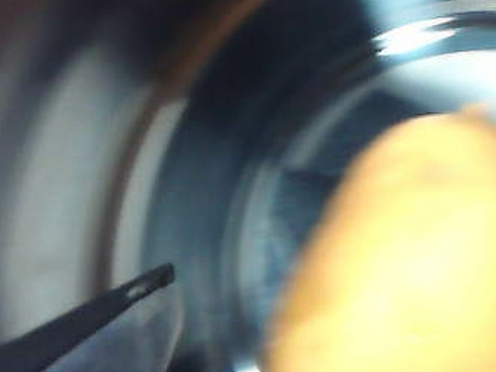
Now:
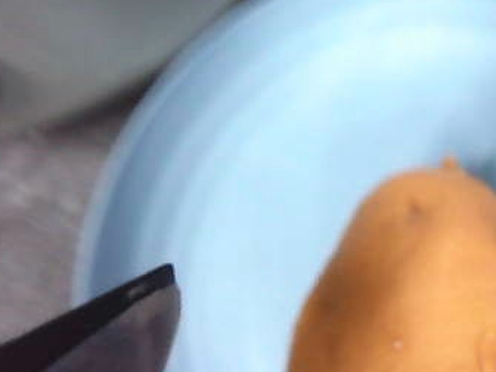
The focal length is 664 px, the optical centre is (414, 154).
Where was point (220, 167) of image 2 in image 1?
out of view
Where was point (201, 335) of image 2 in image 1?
out of view
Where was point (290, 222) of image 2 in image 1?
out of view
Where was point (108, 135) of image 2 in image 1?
out of view
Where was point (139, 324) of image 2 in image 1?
on the gripper
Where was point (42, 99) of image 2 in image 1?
out of view
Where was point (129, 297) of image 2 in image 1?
on the gripper
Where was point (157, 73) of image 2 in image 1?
out of view
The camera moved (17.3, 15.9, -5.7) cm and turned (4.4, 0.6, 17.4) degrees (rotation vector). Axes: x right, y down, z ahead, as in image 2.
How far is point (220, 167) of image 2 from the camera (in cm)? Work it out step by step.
In image 1: out of view, so can't triangulate
Depth ≈ 21.8 cm
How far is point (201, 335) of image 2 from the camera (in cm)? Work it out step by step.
In image 1: out of view, so can't triangulate
Depth ≈ 20.7 cm
